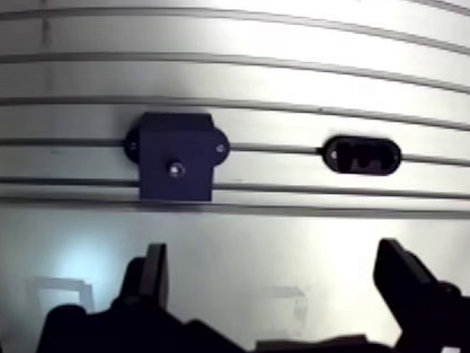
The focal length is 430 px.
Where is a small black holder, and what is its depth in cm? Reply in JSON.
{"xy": [175, 143], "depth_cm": 41.6}
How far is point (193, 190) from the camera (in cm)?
43.6
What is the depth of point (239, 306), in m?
0.58
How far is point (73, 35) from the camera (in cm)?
42.9
